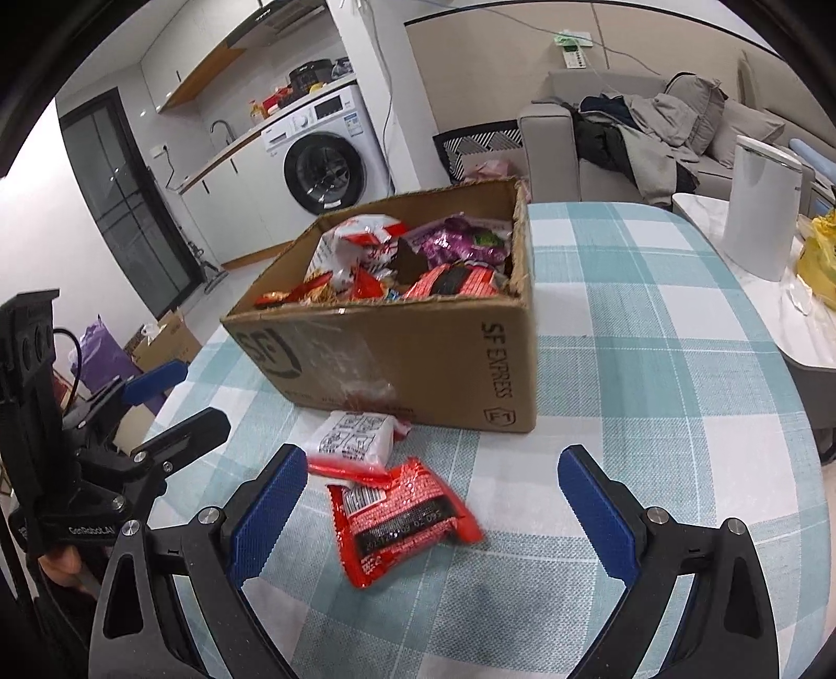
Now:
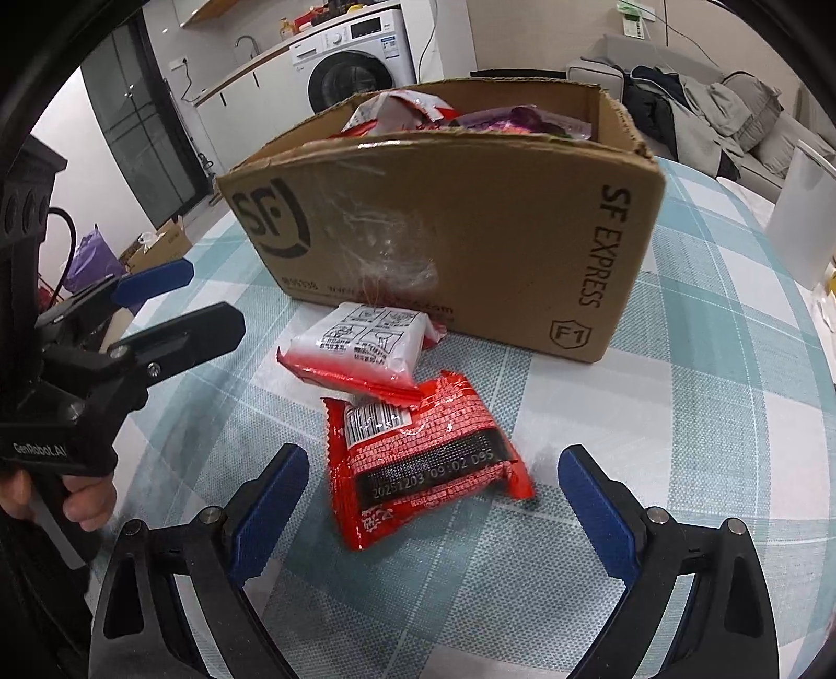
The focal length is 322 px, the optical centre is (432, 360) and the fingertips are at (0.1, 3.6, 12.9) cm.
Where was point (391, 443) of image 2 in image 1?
[374, 512]
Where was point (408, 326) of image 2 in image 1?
[379, 429]
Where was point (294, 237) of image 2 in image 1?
[288, 365]
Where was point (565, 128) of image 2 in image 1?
[491, 228]
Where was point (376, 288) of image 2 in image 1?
[356, 399]
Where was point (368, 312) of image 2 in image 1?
[351, 419]
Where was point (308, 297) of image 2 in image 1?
[307, 404]
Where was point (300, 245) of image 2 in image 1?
[294, 370]
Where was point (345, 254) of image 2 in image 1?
[328, 377]
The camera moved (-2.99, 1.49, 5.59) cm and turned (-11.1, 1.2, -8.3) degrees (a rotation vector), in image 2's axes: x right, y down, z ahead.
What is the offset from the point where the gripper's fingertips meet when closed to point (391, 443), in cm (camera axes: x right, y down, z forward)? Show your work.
In image 1: (374, 512)
Lens distortion: too large to triangulate
Depth by eye ≈ 11.8 cm
Right of the camera = (x - centre x) · depth / focal length = (391 - 432) · 11.8 / 322 = -1.5 cm
Down from the camera = (y - centre y) · depth / focal length = (443 - 360) · 11.8 / 322 = 3.0 cm
Offset = (right, down, depth) - fingertips = (-1.5, 3.0, 11.8) - (0.1, 3.6, 12.9) = (-1.6, -0.6, -1.1) cm
If I closed now, would that point be between the fingertips? yes
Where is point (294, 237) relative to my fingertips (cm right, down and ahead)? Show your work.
In image 1: (288, 365)
Lens distortion: too large to triangulate
Depth by eye ≈ 15.7 cm
Right of the camera ≈ -7.7 cm
Down from the camera ≈ -6.9 cm
Offset = (right, down, depth) - fingertips = (-7.7, -6.9, 15.7) - (0.1, 3.6, 12.9) = (-7.8, -10.5, 2.8) cm
If I closed now, would that point be between the fingertips? no
